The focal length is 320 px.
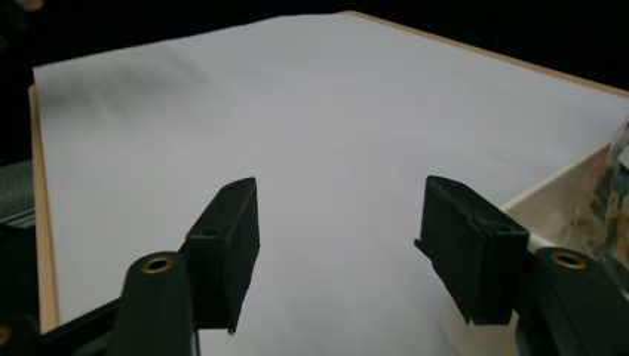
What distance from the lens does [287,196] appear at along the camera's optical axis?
0.770ft

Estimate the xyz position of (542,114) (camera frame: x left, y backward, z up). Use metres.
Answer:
(-0.224, -0.315, 0.062)

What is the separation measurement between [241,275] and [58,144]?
316 millimetres

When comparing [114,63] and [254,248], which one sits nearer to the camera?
[254,248]

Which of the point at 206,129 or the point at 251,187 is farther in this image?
the point at 206,129

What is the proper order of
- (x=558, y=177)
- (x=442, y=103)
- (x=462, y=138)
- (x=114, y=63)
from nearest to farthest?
(x=558, y=177) < (x=462, y=138) < (x=442, y=103) < (x=114, y=63)

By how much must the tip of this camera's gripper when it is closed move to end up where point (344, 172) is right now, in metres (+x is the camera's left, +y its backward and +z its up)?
(-0.015, -0.141, 0.011)

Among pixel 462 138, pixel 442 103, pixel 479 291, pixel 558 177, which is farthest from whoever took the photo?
pixel 442 103

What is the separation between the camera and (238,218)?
7.7cm

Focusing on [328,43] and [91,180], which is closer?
[91,180]

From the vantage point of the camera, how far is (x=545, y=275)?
0.200ft

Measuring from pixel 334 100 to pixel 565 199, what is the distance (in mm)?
226

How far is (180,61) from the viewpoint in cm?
43.6

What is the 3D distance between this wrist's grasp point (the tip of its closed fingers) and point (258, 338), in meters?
0.094

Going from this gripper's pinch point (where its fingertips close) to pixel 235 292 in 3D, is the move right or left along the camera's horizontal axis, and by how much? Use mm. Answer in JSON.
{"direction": "left", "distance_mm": 27}

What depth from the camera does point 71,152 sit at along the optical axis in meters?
0.288

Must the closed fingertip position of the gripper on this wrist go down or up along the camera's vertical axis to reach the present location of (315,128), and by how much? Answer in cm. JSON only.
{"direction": "up", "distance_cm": 5.3}

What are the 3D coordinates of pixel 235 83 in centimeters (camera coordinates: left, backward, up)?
(9.3, -37.9, 11.1)

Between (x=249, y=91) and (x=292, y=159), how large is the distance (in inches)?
5.48

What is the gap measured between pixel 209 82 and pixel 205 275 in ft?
1.178

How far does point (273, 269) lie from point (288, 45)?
38.0 centimetres

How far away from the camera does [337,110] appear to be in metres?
0.328

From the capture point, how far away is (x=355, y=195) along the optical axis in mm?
234

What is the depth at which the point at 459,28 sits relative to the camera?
146.2 centimetres

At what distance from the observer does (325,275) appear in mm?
185

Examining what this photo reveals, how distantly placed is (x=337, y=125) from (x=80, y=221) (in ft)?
0.716

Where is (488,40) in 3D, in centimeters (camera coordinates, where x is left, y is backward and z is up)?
(-77.8, -142.7, 61.2)
